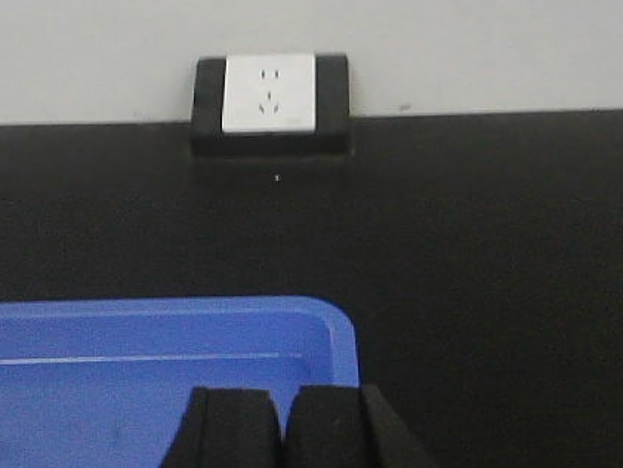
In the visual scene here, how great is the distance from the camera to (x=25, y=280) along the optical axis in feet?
1.743

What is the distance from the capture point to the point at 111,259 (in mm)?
550

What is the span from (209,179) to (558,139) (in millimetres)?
322

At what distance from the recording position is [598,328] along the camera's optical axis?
475mm

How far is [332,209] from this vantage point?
603 millimetres

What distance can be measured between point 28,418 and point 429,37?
0.502 m

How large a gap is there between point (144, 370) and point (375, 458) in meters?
0.372

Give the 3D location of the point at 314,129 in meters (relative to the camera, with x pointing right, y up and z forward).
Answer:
(0.003, 0.095, 0.674)

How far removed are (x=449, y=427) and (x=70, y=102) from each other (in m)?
0.536

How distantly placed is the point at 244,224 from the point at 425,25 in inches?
10.92

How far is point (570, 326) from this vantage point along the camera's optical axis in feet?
1.564

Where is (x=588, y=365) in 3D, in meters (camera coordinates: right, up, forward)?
(0.165, -0.078, 0.448)

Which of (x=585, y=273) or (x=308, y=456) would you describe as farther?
(x=585, y=273)

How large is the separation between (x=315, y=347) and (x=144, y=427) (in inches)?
4.30

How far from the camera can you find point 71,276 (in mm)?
535

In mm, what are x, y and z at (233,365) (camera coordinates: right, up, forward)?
(-48, -80, 448)

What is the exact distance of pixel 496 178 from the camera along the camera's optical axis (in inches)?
25.19

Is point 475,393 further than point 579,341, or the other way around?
point 579,341

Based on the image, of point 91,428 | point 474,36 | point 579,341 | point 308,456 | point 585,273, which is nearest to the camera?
point 308,456

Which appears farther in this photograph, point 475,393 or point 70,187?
point 70,187

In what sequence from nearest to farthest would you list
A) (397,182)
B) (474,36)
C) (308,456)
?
(308,456)
(397,182)
(474,36)

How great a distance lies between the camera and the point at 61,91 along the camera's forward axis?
0.752 m

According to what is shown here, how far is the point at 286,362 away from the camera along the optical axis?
1.479 ft
